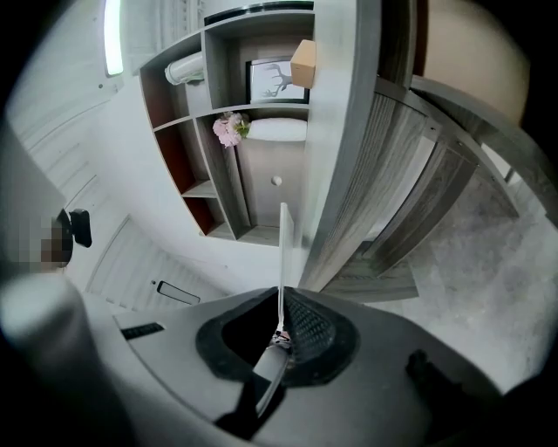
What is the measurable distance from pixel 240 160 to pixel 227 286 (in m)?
3.294

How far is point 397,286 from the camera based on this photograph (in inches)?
20.31

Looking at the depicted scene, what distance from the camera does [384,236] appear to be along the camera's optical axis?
511 millimetres

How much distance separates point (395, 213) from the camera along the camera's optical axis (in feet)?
1.402

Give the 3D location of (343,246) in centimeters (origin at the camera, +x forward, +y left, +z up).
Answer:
(18.6, -9.2, -3.5)

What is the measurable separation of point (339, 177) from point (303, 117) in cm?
44.6

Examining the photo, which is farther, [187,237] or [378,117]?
[187,237]

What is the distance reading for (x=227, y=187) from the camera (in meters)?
0.569

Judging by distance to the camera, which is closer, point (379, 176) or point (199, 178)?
point (379, 176)

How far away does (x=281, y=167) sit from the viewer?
0.528m

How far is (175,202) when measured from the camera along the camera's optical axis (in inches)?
31.93

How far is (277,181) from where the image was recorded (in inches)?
22.80

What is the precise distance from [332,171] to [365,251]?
27.50 inches

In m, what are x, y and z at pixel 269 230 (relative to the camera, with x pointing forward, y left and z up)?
(0.773, 0.076, -0.046)

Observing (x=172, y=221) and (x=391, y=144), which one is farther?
(x=172, y=221)

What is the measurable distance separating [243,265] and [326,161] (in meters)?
1.661

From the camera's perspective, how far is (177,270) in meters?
2.120

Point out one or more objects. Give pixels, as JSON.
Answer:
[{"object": "sheet", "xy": [284, 249]}]
